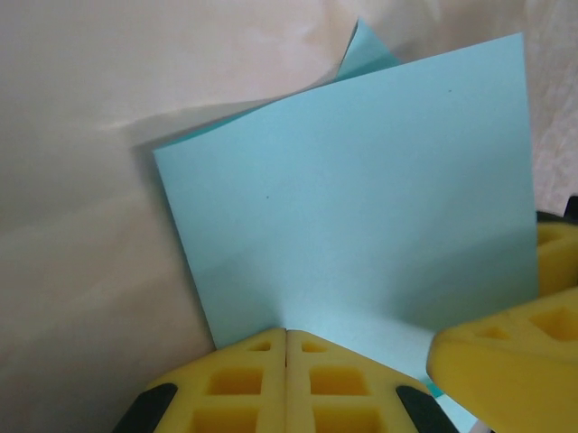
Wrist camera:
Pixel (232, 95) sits 6.9 centimetres from the camera.
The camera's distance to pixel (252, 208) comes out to 7.6 centimetres.
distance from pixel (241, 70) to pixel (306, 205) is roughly 3.3 centimetres
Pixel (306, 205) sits 8.4 centimetres from the camera.
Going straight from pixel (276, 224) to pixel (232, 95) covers 2.9 centimetres.
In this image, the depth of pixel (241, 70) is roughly 6.9 centimetres.
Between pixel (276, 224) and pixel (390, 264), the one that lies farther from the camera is pixel (390, 264).
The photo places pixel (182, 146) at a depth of 6.3 centimetres.
